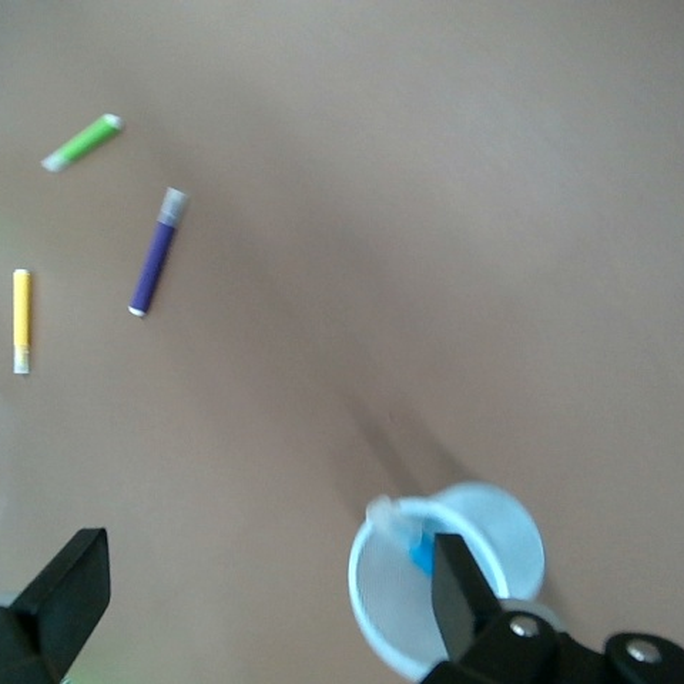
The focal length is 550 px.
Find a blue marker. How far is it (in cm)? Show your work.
Location: (174, 200)
Opposite edges: (135, 313), (178, 191)
Size in the image = √((178 − 135)² + (313 − 191)²) = 129 px
Physical size ≈ 13.0 cm
Depth = focal length × physical size ÷ size in the image = 550 × 13.0 ÷ 129 = 55.4 cm
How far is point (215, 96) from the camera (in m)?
0.532
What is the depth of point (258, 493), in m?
0.466
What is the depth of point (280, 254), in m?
0.473
